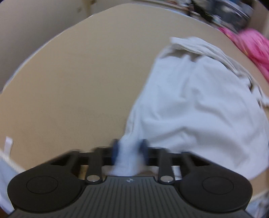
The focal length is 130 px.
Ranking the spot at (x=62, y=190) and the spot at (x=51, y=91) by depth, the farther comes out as the spot at (x=51, y=91).
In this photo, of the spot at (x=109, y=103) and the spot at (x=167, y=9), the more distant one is the spot at (x=167, y=9).
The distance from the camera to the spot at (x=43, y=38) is 97.5 cm.
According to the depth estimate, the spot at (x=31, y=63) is 29.2 cm from the camera.
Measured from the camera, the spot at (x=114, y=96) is 23.9 cm away.
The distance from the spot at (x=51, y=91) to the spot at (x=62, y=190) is 25.1 cm.
